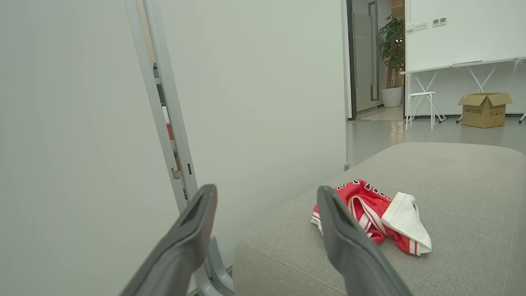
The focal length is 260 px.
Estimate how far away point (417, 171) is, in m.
0.825
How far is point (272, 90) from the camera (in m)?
0.997
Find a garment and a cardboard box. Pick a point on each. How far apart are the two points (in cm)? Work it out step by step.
Garment: at (387, 218), depth ≈ 48.4 cm
Cardboard box: at (485, 105), depth ≈ 261.3 cm
Difference across the image ≈ 230.5 cm
Depth difference = 261.3 - 48.4 = 212.9 cm
Distance = sqrt(difference across the image^2 + depth difference^2) = sqrt(230.5^2 + 212.9^2) = 313.8 cm
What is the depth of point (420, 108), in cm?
356.3
